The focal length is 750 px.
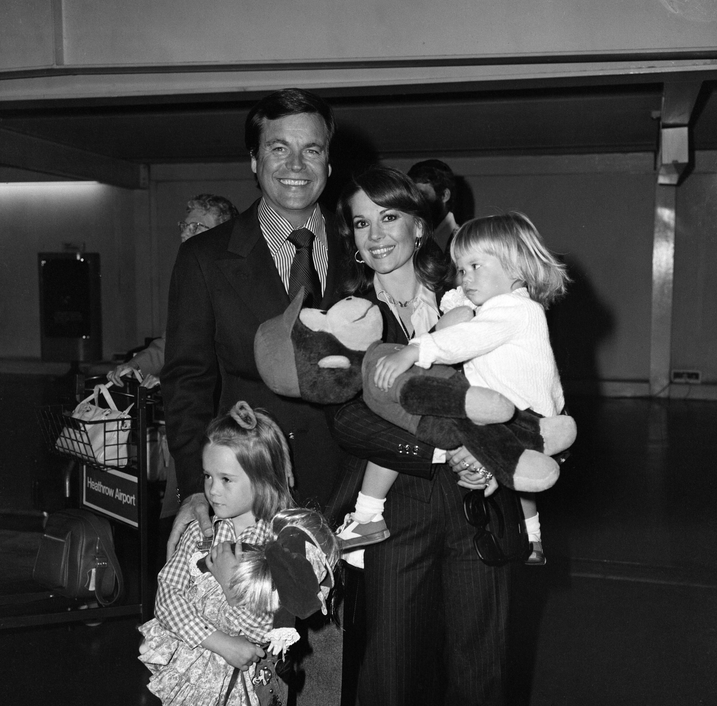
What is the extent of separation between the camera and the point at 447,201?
12.0 feet

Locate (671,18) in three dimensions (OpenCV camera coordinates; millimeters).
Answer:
(1492, -1596, 3572)

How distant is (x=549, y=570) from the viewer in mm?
3965

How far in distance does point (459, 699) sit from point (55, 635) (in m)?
2.14

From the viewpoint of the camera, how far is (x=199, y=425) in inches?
72.6

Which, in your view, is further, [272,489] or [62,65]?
[62,65]

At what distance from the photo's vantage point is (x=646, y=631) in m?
3.30

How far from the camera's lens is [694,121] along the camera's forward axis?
22.6ft

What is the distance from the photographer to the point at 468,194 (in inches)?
373

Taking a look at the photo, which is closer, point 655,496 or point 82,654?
point 82,654

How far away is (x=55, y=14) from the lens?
153 inches

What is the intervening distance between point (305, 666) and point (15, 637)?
180cm

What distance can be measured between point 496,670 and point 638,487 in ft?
12.9

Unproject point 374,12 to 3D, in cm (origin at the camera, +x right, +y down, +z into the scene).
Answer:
(8, -171, 377)

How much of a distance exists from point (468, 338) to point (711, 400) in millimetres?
8569

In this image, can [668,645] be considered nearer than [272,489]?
No

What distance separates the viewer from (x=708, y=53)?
3.65 metres

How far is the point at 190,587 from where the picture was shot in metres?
1.77

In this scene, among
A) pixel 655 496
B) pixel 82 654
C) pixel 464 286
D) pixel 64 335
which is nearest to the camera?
pixel 464 286

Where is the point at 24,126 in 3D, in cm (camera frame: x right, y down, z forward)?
(-327, -222, 735)

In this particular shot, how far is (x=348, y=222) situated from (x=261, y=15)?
2.47m

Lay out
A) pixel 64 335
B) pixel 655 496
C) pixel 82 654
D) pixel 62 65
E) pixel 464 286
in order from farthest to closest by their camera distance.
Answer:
pixel 64 335, pixel 655 496, pixel 62 65, pixel 82 654, pixel 464 286

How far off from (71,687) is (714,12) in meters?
4.03
